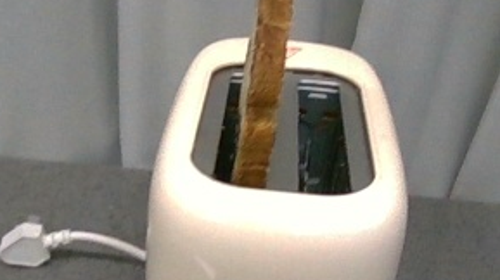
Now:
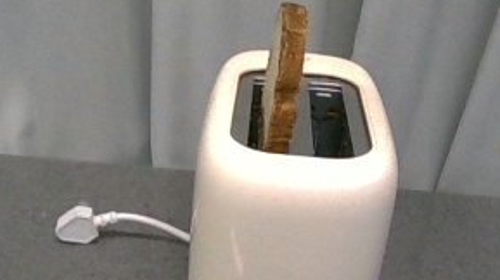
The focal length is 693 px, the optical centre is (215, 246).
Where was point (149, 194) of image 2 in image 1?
[116, 202]
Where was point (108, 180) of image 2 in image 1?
[69, 184]
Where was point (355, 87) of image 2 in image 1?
[356, 87]
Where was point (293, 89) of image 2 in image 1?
[270, 103]
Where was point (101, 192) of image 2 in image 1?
[59, 200]
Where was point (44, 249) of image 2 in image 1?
out of view
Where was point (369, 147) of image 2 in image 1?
[370, 176]
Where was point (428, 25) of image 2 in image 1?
[445, 5]
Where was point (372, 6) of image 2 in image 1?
out of view
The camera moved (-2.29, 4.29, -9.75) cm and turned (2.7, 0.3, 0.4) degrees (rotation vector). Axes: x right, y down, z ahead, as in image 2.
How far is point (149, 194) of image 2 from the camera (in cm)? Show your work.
Match in image 1: (116, 202)
Lens distortion: small
Corrected for the turn = (116, 202) rotated by (-2.7, -0.3, -0.4) degrees = (112, 235)
Disparity in y = 235 - 194 = 41 px
Pixels from centre = 235 - 246 = -11 px
Depth = (focal length * move down - pixels from centre * move ahead) / disparity = (693 * 4.29 - (-11) * (-9.75)) / 41 = (2972.97 - 107.25) / 41 = 2865.72 / 41 = 69.9 cm
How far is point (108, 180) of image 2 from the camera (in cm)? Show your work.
Match in image 1: (69, 184)
Lens distortion: small
Corrected for the turn = (69, 184) rotated by (-2.7, -0.3, -0.4) degrees = (65, 218)
Disparity in x = 65 - 108 = -43 px
Pixels from centre = 65 - 215 = -150 px
Depth = (focal length * move right - pixels from centre * move ahead) / disparity = (693 * (-2.29) - (-150) * (-9.75)) / (-43) = (-1586.97 - 1462.5) / (-43) = -3049.47 / (-43) = 70.9 cm
